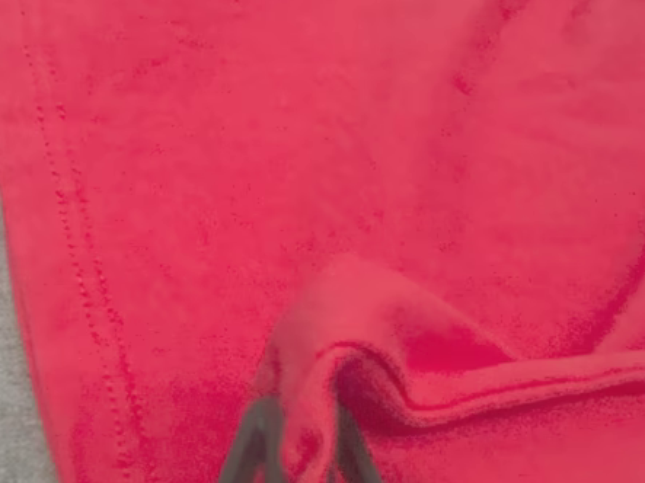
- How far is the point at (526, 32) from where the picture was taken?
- ~25.0 centimeters
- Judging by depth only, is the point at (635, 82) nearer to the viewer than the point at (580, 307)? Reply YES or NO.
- NO
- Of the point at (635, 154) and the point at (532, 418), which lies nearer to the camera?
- The point at (532, 418)
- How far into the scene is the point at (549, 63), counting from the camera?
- ~24.2 centimeters
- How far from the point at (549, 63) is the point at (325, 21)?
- ~7.4 centimeters
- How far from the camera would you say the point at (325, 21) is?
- ~22.7 centimeters
